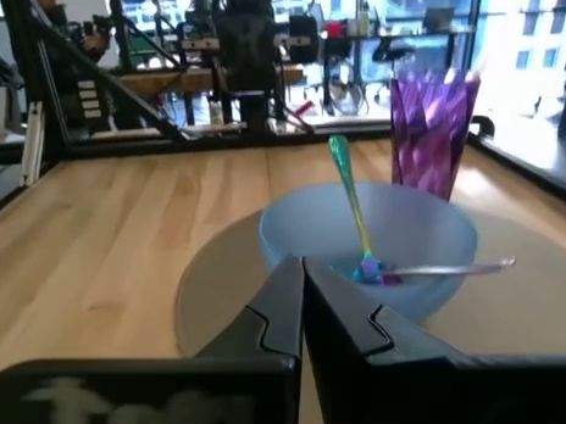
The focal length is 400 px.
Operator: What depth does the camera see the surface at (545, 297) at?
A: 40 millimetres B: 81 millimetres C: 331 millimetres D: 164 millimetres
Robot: C
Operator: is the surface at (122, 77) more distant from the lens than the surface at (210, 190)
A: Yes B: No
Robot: A
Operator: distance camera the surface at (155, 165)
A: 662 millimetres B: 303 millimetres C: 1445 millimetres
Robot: A
